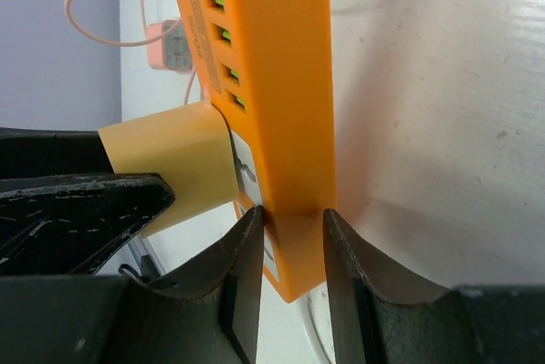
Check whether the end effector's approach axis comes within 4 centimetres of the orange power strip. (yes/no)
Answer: no
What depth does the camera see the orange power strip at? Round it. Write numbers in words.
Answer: nine centimetres
